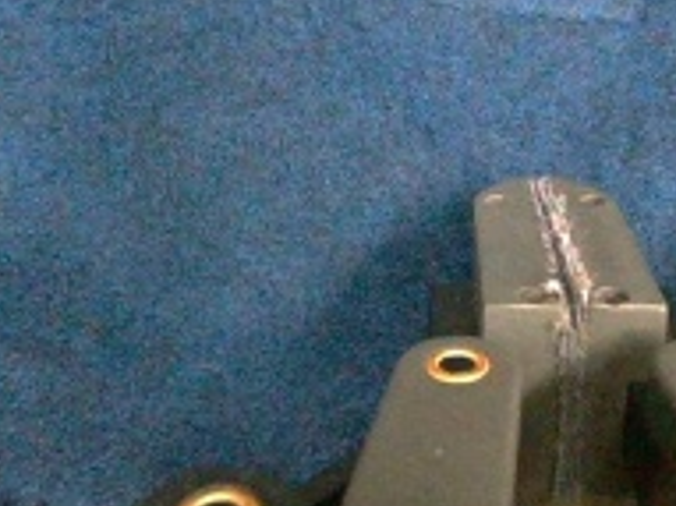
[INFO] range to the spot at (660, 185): 4.2 in
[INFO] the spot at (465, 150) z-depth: 4.2 in
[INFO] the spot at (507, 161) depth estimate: 4.2 in
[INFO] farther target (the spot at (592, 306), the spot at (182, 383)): the spot at (182, 383)
